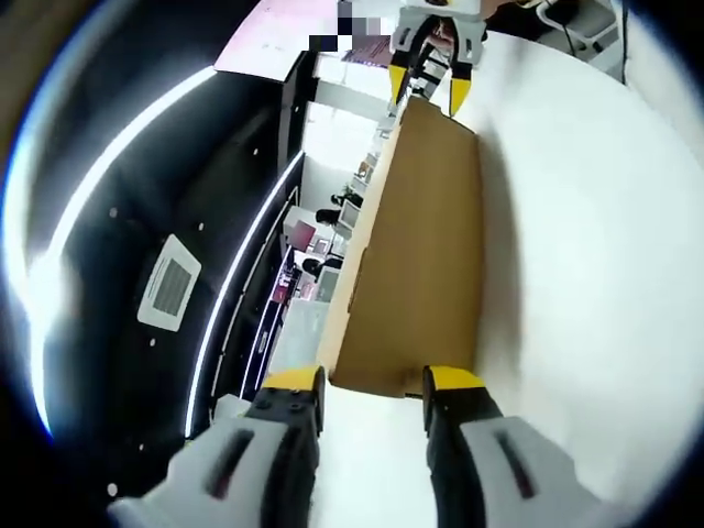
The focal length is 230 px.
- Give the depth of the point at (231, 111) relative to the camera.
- 2.05 m.
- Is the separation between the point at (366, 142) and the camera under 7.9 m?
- Yep.
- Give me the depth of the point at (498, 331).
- 0.13 m.
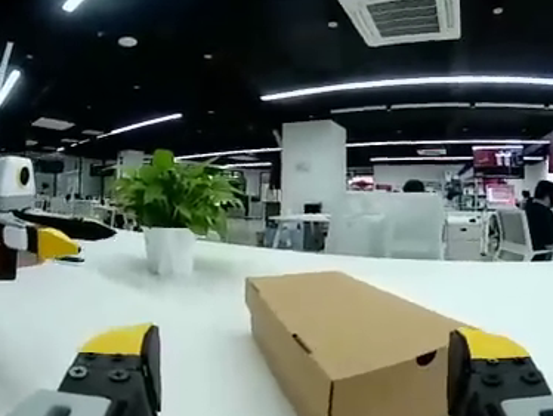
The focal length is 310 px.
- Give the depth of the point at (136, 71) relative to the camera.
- 3.44 m.
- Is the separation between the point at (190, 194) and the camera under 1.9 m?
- Yep.
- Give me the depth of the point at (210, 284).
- 0.73 m.
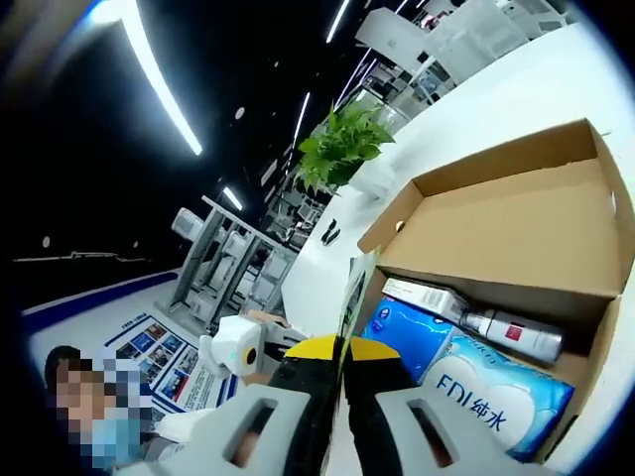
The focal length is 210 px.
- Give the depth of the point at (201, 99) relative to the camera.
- 1.67 m.
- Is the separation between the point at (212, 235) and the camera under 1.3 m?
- Nope.
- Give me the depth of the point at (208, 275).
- 3.02 m.
